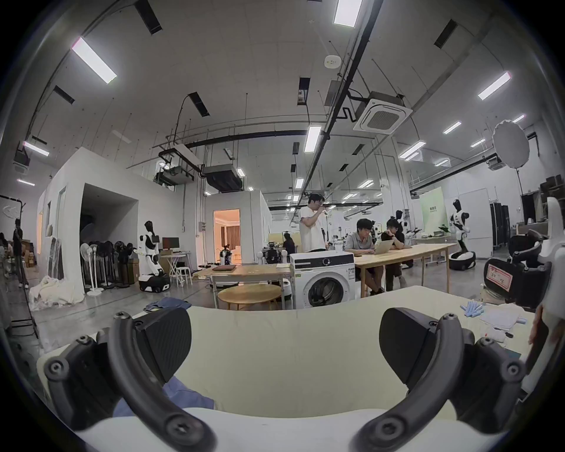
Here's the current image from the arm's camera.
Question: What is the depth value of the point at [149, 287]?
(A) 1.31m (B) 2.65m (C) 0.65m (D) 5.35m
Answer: B

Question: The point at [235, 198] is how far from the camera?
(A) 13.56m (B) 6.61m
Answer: B

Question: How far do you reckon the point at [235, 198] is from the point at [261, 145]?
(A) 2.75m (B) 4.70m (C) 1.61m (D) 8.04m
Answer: A

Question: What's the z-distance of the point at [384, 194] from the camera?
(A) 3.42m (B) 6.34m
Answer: B

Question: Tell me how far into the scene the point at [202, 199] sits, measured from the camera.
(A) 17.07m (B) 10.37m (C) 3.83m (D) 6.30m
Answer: D

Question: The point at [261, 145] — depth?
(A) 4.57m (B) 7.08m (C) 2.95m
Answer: B

